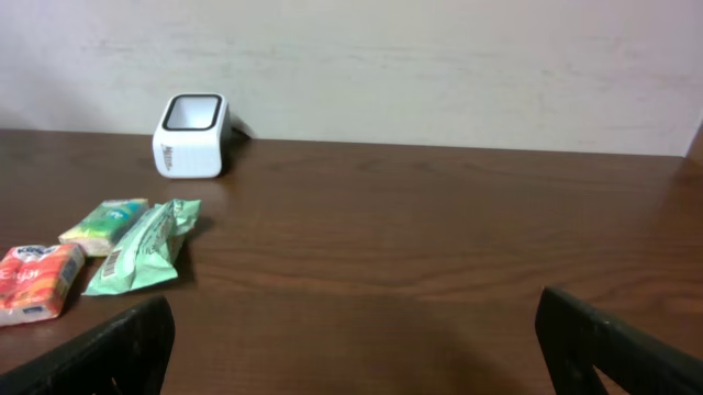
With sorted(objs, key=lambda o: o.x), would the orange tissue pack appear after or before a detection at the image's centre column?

before

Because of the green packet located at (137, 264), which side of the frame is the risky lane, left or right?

left

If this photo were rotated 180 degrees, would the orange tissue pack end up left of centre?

no

